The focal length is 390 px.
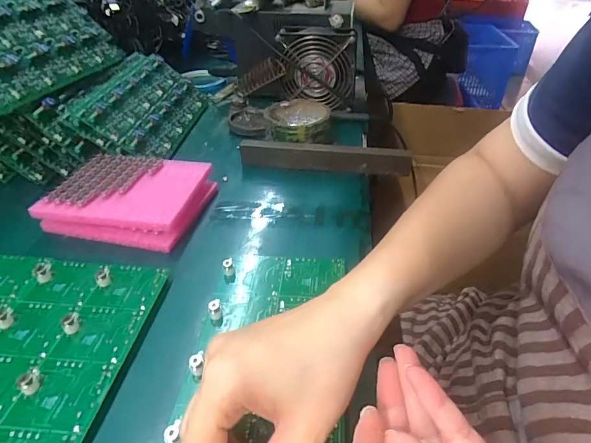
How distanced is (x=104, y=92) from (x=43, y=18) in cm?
10.8

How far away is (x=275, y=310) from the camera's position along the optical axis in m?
0.324

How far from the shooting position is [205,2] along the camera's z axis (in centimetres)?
61.3

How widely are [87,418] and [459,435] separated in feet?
0.729

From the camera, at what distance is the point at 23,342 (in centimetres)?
30.9

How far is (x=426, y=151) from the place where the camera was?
122.1 centimetres

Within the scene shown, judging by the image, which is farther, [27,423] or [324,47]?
[324,47]

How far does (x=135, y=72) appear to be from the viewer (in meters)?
0.578

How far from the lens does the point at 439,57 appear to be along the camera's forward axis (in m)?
1.153

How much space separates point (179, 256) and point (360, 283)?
0.712 ft

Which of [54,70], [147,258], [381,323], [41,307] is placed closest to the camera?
[381,323]

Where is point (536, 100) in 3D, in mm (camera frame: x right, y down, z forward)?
(178, -89, 274)

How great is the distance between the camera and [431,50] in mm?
1136

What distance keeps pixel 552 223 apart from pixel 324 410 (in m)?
0.160

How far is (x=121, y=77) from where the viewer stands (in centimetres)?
55.8

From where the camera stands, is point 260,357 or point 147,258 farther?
point 147,258

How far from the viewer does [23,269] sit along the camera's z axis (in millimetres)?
365

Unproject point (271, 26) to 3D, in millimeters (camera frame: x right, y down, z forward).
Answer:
(-37, -306, 610)

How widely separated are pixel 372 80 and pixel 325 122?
712 millimetres

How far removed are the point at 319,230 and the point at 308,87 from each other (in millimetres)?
302

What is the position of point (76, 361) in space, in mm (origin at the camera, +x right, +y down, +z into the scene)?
(-153, 98, 295)

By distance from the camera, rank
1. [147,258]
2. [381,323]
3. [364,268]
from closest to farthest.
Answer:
[381,323], [364,268], [147,258]

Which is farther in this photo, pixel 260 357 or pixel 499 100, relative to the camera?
pixel 499 100
